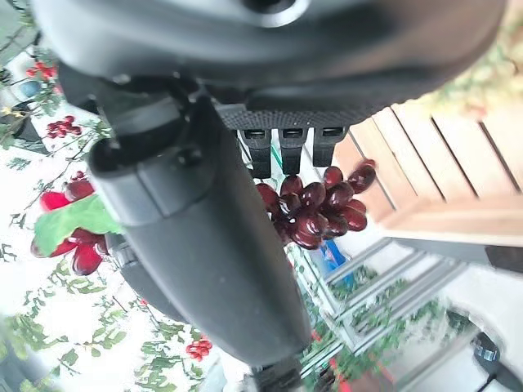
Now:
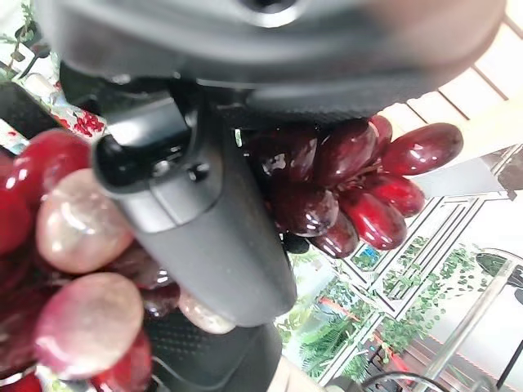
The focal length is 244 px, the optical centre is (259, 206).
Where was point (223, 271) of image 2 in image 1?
moved
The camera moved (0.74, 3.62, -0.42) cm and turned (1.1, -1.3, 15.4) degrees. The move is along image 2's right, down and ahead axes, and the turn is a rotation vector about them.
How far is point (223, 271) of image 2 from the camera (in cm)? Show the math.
Same point in image 1: it moved, so can't triangulate
Depth by eye ~ 7.1 cm
